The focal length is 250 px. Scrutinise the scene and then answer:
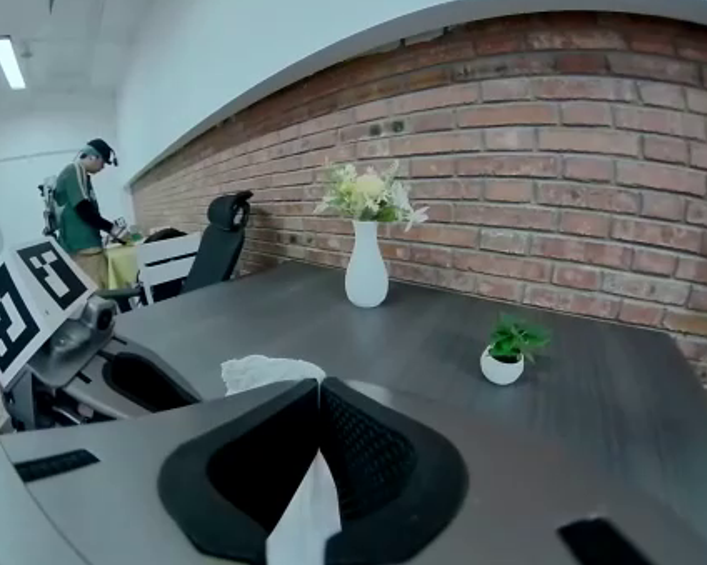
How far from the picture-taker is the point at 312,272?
2.797 ft

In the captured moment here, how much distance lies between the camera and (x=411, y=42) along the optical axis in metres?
0.493

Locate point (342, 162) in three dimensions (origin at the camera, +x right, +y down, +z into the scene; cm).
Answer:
(-3.0, -38.1, 74.4)

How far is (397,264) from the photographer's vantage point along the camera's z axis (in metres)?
0.749

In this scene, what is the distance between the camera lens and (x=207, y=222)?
1.409 m

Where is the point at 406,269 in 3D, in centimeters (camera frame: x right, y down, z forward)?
(15.5, -3.8, 73.9)

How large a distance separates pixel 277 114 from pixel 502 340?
1.020 meters

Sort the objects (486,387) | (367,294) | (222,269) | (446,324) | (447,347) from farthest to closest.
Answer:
(222,269), (367,294), (446,324), (447,347), (486,387)

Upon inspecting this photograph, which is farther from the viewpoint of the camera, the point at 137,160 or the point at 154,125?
the point at 137,160

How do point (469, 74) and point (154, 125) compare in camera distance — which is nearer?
point (469, 74)

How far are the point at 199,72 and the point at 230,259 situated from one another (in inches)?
37.80

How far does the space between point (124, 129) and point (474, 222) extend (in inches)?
139.44

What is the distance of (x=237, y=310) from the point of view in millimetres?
586

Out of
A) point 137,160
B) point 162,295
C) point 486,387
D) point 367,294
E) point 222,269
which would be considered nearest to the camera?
point 486,387

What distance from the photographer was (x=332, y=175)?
1.649 ft

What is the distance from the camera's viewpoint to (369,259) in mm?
574

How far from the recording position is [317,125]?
74.9 cm

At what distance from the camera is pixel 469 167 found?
55.2 cm

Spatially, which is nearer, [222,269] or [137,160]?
[222,269]

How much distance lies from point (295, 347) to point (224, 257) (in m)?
0.612

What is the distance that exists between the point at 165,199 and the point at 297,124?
1834mm

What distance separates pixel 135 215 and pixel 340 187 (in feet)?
13.673

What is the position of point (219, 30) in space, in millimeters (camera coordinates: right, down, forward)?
(-549, -1070, 671)
